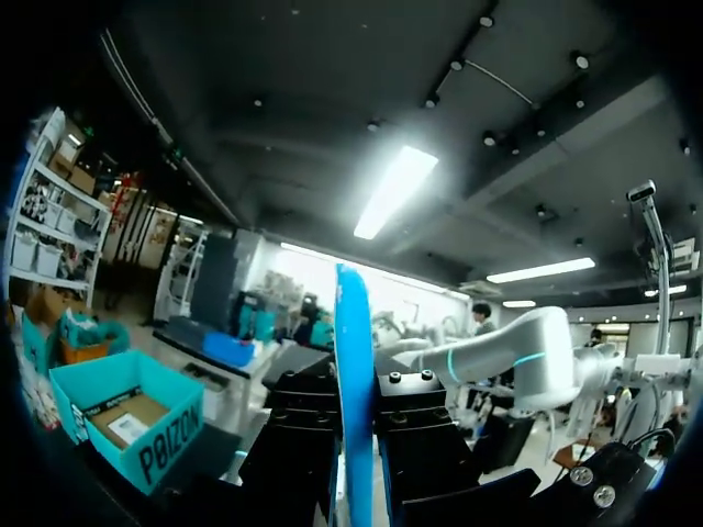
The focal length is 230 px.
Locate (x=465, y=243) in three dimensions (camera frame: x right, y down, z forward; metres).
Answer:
(1.887, -0.479, 3.802)

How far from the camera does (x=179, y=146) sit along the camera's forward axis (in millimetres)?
2420

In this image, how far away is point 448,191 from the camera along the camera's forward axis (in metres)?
2.77

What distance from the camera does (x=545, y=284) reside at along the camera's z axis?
393.1 centimetres

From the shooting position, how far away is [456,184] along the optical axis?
2603 mm

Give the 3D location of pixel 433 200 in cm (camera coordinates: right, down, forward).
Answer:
(105.9, -99.0, 307.7)

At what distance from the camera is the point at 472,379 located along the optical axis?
40.4cm

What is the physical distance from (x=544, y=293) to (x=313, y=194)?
568.3 cm

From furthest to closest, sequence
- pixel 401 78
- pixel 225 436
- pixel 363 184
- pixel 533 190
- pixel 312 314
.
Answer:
pixel 312 314, pixel 363 184, pixel 533 190, pixel 401 78, pixel 225 436

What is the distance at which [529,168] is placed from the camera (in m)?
1.47

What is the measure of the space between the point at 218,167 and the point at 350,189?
2.33 meters

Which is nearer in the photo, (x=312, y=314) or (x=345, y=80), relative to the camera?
(x=345, y=80)

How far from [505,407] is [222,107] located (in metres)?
4.69

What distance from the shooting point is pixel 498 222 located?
2711 millimetres

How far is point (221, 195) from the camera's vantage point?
12.313ft

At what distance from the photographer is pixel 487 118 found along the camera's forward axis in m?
1.52

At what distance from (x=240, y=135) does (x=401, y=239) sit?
3.21 metres

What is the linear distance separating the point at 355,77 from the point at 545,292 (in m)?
5.72

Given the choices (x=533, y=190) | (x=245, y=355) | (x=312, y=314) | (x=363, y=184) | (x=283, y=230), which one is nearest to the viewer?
(x=245, y=355)

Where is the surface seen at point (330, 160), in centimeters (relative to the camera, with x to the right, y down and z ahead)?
(-38.7, -149.1, 290.8)

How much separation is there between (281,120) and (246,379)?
276.3 centimetres

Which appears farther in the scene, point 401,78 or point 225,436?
point 401,78
